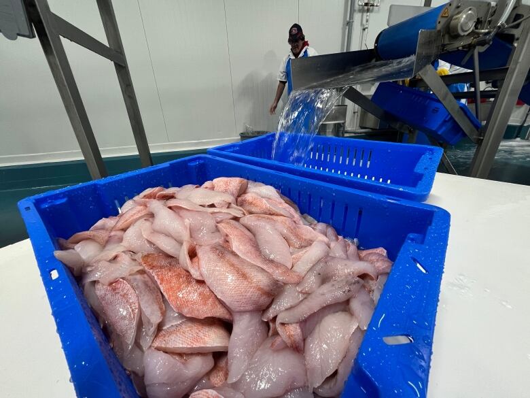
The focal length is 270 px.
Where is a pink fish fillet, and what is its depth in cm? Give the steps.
Position in the image: (183, 288)
Opposite edges: (143, 256), (229, 320)
Span in pixels = √((229 - 143)² + (320 - 256)²) = 107 px
Actual span ≈ 19.9 cm
Distance from the camera = focal length × actual span / span in pixels = 270 × 19.9 / 107 = 50.2 cm
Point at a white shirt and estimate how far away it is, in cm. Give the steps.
Position in the image: (291, 56)
Opposite edges: (278, 74), (312, 47)
Span in pixels = √((312 - 278)² + (74 - 47)²) = 43 px
Actual span ≈ 37.8 cm
Distance from the camera = focal length × actual span / span in pixels = 270 × 37.8 / 43 = 237.3 cm
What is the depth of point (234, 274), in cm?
49.2
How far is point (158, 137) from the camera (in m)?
2.392
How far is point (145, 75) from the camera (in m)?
2.187
